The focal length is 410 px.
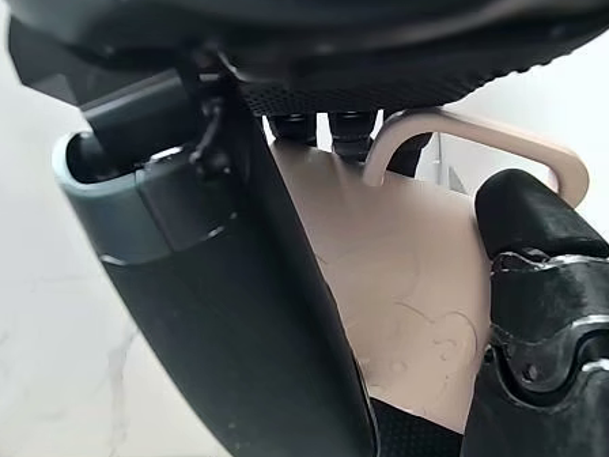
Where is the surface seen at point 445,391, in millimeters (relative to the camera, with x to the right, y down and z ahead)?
(39, 45, 117)

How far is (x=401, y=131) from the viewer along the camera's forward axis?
11.5 centimetres

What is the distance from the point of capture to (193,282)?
0.242ft

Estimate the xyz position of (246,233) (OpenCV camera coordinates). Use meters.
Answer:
(-0.011, 0.001, 0.074)

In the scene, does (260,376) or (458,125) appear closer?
(260,376)

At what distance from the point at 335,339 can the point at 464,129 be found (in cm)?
7.3

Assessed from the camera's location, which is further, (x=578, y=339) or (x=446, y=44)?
(x=578, y=339)

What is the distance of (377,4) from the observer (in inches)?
2.06

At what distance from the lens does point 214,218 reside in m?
0.070

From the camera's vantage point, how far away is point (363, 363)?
12.1 centimetres

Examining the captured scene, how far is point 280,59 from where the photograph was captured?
6.0 centimetres

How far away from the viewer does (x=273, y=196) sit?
81 millimetres

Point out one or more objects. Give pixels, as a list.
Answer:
- mug [407,291]

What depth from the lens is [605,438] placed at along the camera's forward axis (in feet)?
0.330

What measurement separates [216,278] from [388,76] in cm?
4.5

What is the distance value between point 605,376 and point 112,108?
0.396 ft

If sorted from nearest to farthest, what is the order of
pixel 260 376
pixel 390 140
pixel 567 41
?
pixel 567 41 → pixel 260 376 → pixel 390 140
